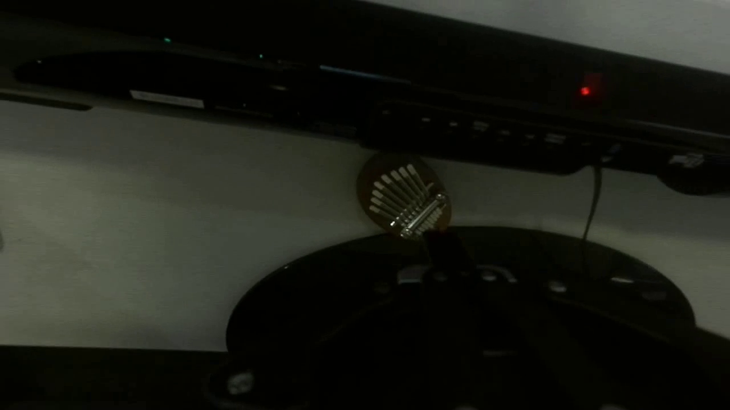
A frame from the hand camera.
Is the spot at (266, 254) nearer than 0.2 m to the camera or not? No.
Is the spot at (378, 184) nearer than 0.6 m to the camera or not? Yes.
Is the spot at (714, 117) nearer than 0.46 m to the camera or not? Yes.
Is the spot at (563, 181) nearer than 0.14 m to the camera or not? No.
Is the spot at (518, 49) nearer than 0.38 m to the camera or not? Yes.
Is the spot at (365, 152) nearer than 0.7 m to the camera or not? Yes.
